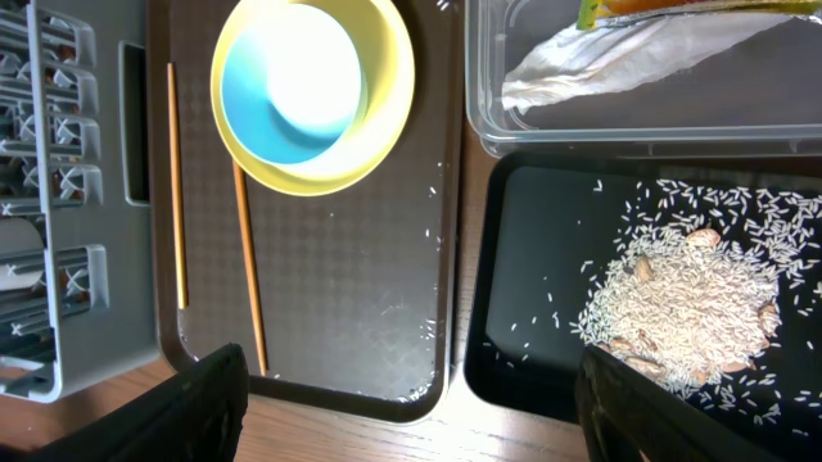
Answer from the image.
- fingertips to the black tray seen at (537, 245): 25.1 centimetres
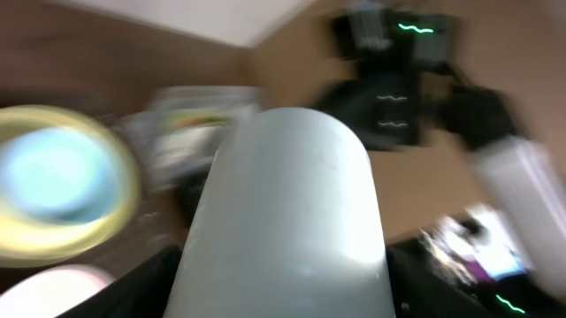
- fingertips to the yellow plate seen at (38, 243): 35.2 centimetres
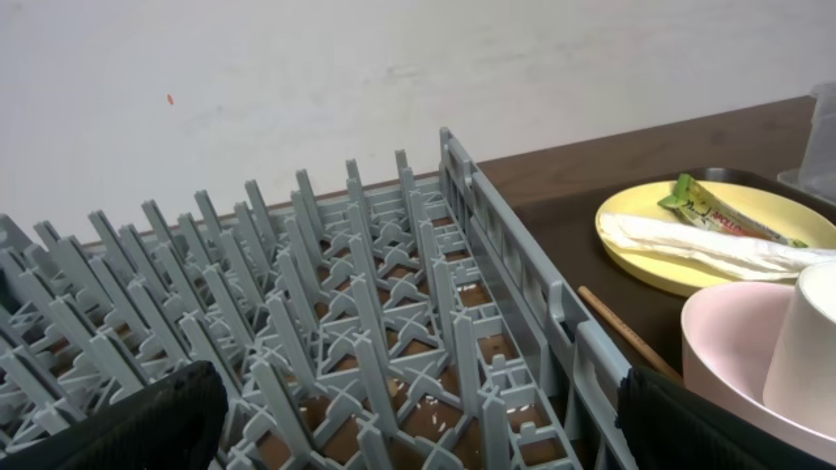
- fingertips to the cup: 22.1 centimetres
